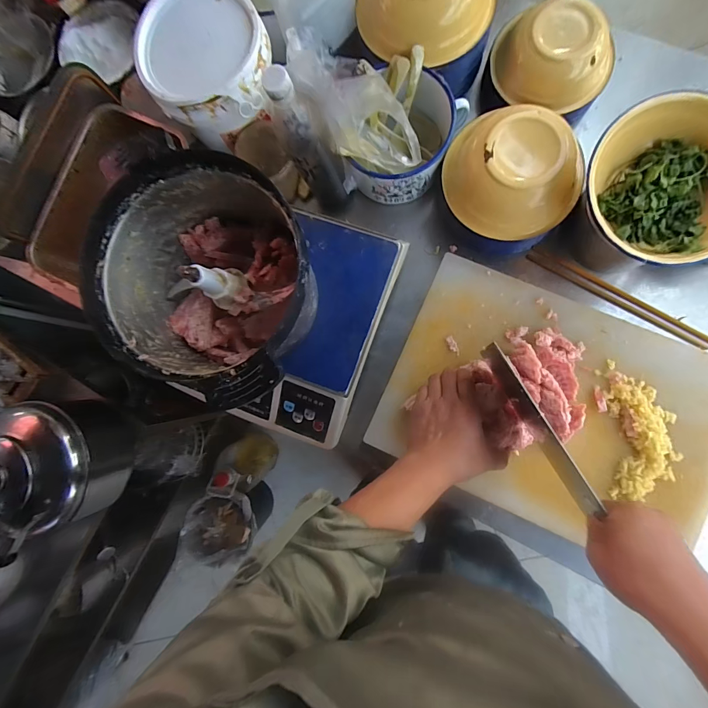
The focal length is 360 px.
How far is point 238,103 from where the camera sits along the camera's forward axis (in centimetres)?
46.0

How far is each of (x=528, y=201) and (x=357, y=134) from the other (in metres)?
0.254

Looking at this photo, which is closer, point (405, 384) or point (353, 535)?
point (353, 535)

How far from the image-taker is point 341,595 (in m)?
0.303

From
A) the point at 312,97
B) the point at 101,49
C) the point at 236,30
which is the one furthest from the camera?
the point at 101,49

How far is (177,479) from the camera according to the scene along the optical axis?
956 mm

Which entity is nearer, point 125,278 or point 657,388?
point 125,278

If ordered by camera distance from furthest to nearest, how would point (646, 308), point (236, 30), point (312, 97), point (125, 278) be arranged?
point (646, 308)
point (236, 30)
point (312, 97)
point (125, 278)

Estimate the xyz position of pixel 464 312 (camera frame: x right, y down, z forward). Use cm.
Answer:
(17.0, -6.4, 55.3)

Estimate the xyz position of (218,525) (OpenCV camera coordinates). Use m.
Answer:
(-0.424, 0.535, 1.114)

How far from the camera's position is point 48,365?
2.326 feet

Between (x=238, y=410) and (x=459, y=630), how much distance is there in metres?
0.396

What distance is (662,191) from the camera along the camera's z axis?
44.1cm

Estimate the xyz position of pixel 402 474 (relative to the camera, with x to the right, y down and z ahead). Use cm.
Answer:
(5.3, 13.1, 39.0)

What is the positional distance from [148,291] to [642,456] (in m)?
0.687

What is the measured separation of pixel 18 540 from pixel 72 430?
0.170 m

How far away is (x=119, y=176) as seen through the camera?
1.137 feet

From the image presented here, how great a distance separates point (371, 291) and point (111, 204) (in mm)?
301

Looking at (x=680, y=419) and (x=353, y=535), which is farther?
(x=680, y=419)

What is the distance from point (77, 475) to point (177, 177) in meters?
0.516

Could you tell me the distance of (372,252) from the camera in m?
0.483

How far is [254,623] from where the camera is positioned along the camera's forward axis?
245 mm

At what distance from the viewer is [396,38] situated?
0.508 meters
